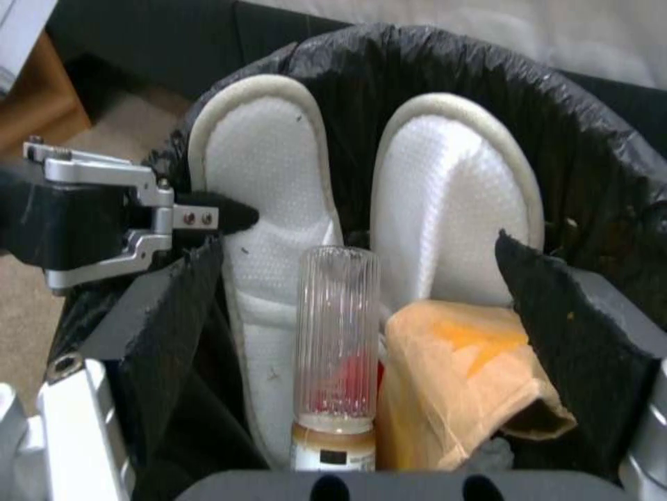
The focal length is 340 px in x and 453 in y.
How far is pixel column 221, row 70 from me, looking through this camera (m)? 0.542 meters from the camera.
